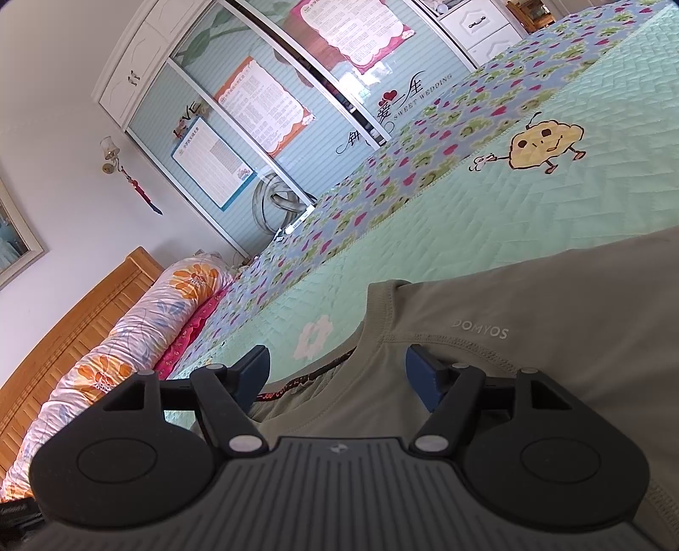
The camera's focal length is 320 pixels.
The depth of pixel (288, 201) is 2.1 m.
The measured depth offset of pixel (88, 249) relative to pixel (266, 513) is 1.3 m.
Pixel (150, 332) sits 0.9 m from the camera.
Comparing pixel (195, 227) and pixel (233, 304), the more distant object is pixel (195, 227).
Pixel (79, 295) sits 1.2 m from the camera.
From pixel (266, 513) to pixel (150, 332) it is 1.1 m.
